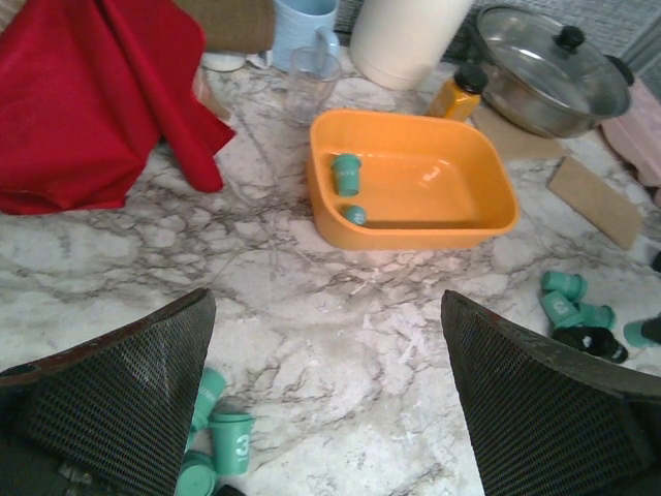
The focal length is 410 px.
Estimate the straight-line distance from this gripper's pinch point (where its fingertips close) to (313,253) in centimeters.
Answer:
28.7

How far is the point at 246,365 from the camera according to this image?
1.190 feet

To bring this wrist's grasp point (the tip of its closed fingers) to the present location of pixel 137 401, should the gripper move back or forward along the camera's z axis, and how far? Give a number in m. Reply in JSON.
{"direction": "back", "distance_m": 0.058}

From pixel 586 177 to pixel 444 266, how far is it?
1.125 feet

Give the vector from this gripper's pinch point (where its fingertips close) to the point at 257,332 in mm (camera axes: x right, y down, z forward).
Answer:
(-62, 60, 230)

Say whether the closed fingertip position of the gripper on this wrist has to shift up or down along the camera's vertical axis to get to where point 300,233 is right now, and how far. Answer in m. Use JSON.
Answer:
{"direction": "up", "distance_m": 0.036}

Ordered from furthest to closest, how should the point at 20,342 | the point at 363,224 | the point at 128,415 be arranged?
the point at 363,224 > the point at 20,342 > the point at 128,415

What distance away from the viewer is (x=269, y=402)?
354 millimetres

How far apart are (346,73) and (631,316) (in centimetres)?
51.9

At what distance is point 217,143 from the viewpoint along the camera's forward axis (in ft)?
1.526

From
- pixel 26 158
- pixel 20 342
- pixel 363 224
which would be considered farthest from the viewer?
pixel 363 224

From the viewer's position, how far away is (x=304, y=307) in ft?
1.329

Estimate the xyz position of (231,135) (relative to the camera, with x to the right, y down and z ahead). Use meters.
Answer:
(-0.116, -0.134, 0.476)

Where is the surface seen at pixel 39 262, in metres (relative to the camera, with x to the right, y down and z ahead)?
(-0.255, 0.012, 0.351)

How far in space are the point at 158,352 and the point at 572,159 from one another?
722 mm

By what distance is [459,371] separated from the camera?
0.413ft

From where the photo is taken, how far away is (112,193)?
389mm

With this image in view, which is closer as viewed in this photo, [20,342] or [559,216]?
[20,342]

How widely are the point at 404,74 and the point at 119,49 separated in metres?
0.398

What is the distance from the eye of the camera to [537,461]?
78 millimetres

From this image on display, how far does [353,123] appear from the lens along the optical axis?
47.4 centimetres

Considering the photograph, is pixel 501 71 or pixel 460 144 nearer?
pixel 460 144

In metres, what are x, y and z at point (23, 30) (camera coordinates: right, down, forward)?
(-0.263, -0.187, 0.343)

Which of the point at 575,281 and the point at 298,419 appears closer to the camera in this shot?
the point at 298,419

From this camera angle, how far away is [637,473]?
0.056 m

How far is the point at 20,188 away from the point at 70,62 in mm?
119

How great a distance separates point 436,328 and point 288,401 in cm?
17.9
